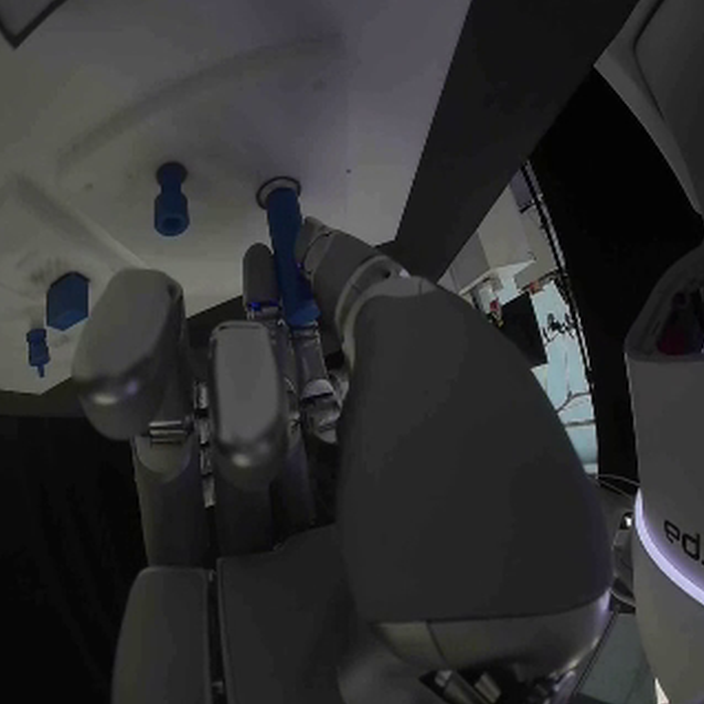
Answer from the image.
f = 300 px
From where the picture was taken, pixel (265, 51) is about 7.5 centimetres away.
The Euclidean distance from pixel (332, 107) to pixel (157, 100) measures 6.5 centimetres.
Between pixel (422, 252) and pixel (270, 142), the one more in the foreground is pixel (270, 142).
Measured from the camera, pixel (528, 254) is 151.7 centimetres away.
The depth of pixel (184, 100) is 7.6 centimetres.
